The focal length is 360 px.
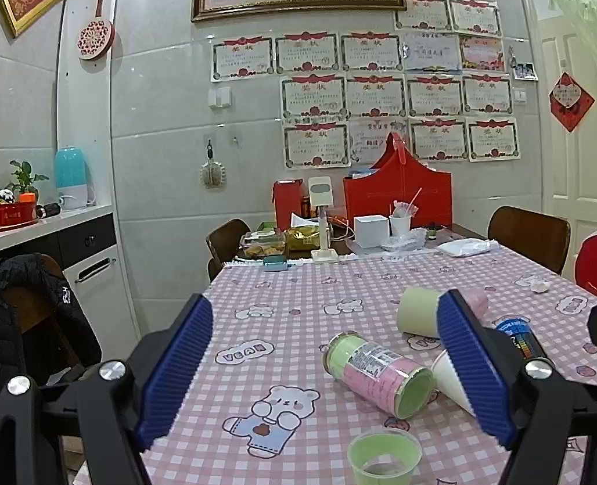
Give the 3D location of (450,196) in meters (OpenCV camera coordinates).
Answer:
(0.580, -0.168, 1.277)

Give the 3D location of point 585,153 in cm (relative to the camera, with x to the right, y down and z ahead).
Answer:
(191.7, -54.0, 177.2)

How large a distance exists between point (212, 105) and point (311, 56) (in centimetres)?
47.5

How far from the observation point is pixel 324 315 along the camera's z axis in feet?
2.185

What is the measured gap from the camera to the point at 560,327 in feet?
1.533

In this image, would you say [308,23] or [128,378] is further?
[308,23]

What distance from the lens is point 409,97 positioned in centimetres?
138.5

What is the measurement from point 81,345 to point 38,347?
16.7cm

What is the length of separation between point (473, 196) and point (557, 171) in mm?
1196

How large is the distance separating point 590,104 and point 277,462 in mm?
2569

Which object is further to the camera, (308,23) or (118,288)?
(118,288)

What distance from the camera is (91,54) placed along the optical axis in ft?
4.286

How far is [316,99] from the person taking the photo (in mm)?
1407

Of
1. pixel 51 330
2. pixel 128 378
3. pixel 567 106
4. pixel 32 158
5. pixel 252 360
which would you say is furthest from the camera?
pixel 567 106

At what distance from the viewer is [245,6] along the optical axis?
1306 millimetres

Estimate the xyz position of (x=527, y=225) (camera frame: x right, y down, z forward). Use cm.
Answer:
(74.7, -3.8, 100.4)

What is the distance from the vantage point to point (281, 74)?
1388 mm

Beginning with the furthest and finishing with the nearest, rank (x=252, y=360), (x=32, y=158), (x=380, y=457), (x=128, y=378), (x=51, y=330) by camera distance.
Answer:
(x=32, y=158)
(x=51, y=330)
(x=252, y=360)
(x=380, y=457)
(x=128, y=378)

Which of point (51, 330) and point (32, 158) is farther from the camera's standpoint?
point (32, 158)

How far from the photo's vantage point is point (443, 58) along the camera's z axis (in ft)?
4.374

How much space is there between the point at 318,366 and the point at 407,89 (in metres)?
1.286

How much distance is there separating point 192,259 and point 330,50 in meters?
1.102

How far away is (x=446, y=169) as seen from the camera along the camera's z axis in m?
1.447
